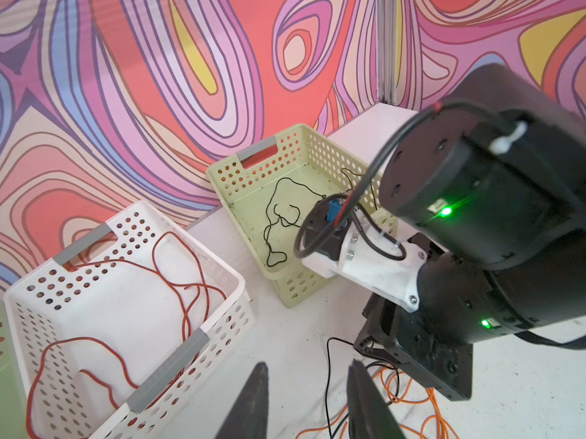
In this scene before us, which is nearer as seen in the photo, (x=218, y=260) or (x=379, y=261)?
(x=379, y=261)

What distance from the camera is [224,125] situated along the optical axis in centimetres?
55.1

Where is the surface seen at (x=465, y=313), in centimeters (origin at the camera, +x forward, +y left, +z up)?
(16.1, -10.5, -5.3)

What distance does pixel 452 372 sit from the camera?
0.175 metres

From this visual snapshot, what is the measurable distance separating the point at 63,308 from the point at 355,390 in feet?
1.726

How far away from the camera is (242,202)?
55.9 cm

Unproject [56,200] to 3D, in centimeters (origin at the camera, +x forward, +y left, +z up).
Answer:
(44.4, 36.0, 2.7)

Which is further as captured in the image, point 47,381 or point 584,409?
point 47,381

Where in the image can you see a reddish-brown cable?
(184,287)

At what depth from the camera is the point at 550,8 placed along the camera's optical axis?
0.433m

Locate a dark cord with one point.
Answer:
(273,218)

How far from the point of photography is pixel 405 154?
13.8 centimetres

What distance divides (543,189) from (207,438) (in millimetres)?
348

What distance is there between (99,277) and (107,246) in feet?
0.160

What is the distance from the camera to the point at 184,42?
1.510 feet

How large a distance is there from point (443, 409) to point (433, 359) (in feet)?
0.437

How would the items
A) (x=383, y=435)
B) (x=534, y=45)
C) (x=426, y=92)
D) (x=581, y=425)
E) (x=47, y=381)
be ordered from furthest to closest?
(x=426, y=92), (x=534, y=45), (x=47, y=381), (x=581, y=425), (x=383, y=435)

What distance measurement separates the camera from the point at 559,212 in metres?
0.105

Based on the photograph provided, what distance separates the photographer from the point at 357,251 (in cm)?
19.5
